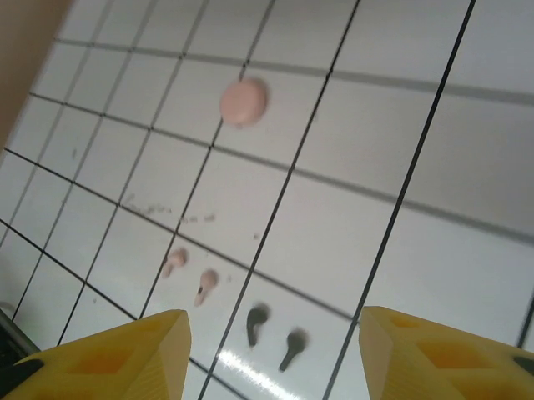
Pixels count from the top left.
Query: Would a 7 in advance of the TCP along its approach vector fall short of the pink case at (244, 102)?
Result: yes
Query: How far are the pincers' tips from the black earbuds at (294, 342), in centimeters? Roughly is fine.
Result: 20 cm
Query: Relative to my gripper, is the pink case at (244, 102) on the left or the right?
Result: left
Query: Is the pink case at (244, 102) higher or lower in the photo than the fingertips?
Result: higher
